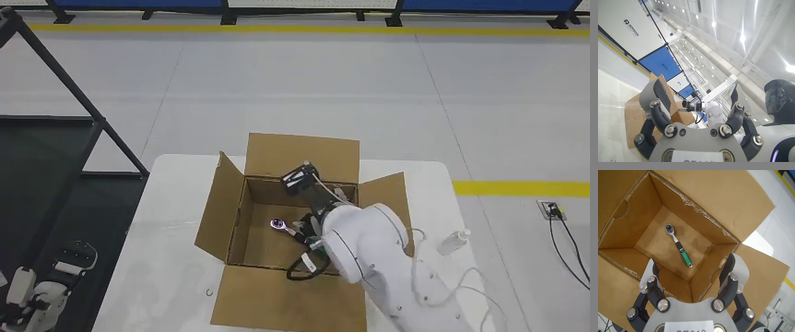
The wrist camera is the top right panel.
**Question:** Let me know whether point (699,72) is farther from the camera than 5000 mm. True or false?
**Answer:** true

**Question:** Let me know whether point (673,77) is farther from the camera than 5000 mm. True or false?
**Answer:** false

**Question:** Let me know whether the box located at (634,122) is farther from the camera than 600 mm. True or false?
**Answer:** false

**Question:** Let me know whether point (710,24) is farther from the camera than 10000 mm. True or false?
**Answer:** false

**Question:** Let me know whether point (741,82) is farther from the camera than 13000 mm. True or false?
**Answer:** false

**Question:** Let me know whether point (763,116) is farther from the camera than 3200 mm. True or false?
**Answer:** true

